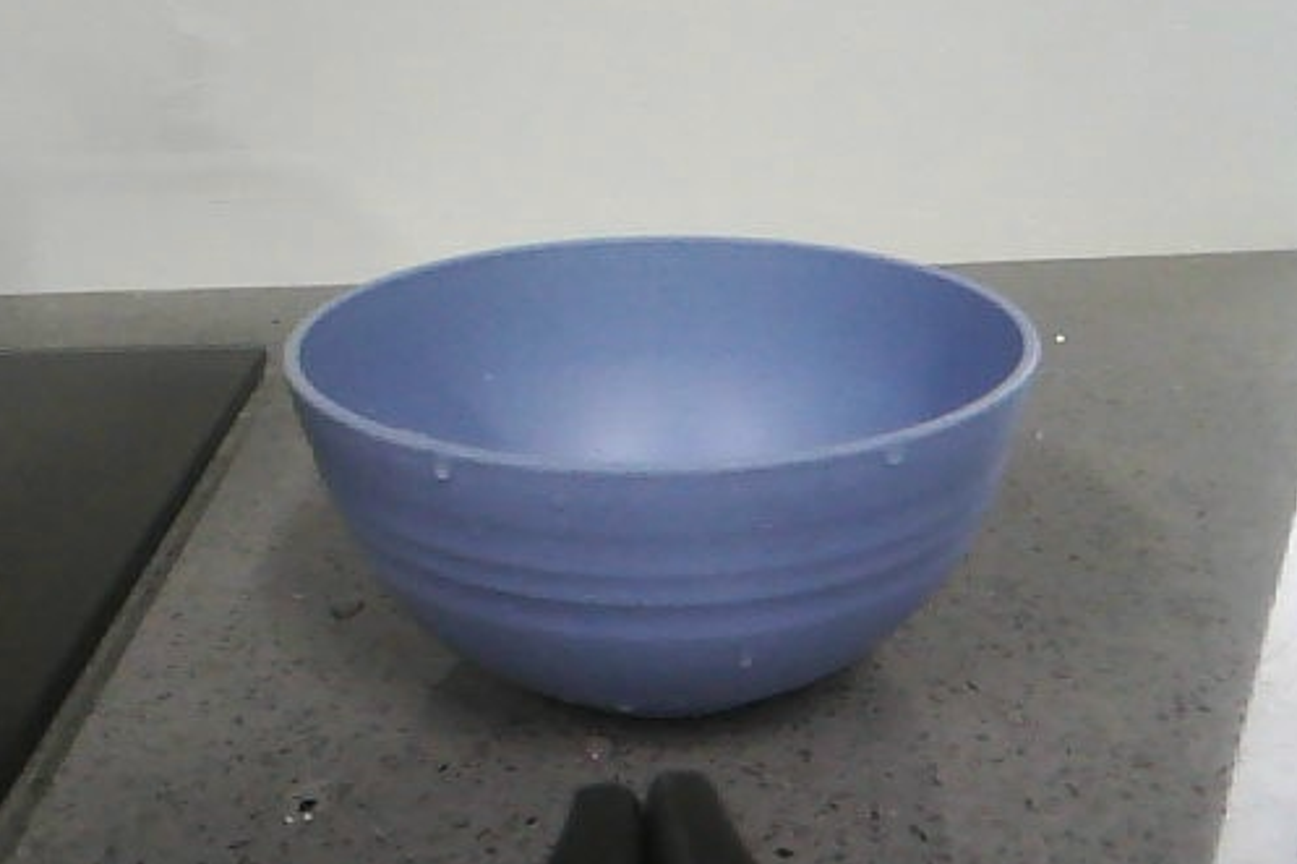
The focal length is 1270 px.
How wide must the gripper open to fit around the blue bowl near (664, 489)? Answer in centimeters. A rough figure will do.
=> 12 cm
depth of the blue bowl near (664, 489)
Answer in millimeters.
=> 195 mm
